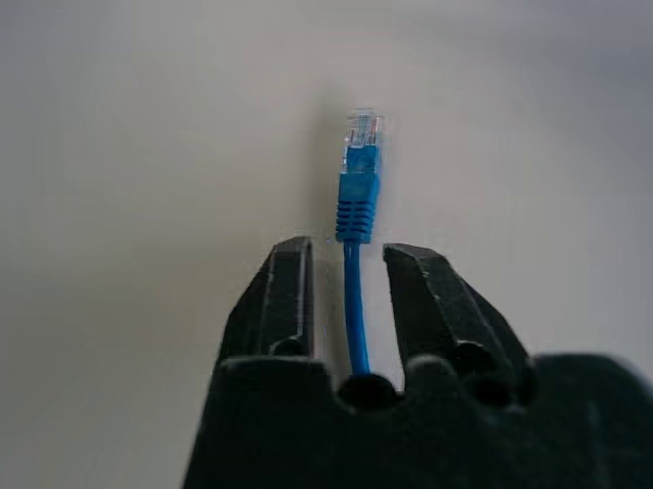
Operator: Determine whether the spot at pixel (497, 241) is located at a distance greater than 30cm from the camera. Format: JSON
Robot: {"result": false}
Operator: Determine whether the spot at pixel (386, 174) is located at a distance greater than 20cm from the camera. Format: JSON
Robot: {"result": false}
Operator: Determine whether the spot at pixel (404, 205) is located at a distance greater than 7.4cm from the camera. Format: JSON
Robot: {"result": true}
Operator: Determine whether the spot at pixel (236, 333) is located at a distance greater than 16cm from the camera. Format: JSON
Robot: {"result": false}
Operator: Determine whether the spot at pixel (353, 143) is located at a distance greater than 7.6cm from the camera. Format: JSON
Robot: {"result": true}
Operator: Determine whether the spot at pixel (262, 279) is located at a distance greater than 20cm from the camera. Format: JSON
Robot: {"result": false}
